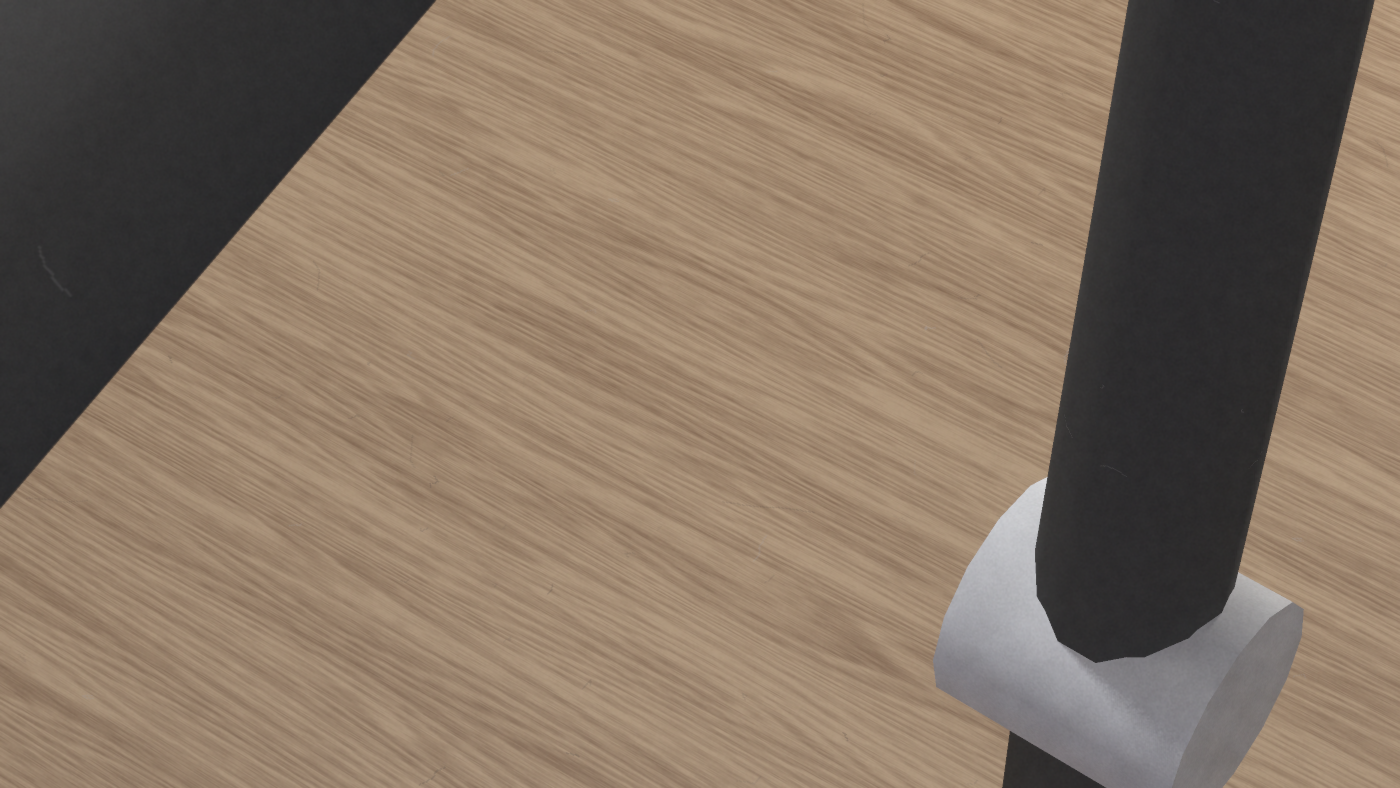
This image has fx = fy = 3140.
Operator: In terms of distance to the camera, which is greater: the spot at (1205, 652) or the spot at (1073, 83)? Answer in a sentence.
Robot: I'd go with the spot at (1073, 83).
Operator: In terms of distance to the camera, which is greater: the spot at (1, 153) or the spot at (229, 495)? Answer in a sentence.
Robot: I'd go with the spot at (229, 495).
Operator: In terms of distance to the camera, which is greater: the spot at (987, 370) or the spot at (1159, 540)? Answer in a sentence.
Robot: I'd go with the spot at (987, 370).
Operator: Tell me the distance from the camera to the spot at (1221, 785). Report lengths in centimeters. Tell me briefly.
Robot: 81.6 centimeters or so.
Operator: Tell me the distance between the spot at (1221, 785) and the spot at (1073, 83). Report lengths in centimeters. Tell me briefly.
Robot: Close to 43.8 centimeters.
